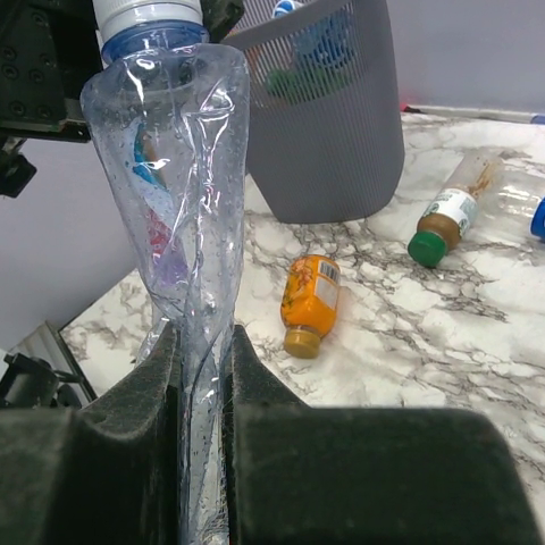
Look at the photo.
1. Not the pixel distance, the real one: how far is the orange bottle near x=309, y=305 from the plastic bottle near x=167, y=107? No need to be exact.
Around 403 millimeters.
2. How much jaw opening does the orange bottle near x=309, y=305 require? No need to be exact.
Around 63 millimeters.
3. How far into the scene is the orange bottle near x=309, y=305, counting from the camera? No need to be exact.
Around 499 millimeters.
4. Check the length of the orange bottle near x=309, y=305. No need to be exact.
Around 120 millimeters.
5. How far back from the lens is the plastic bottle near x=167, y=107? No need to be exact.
Around 118 millimeters.
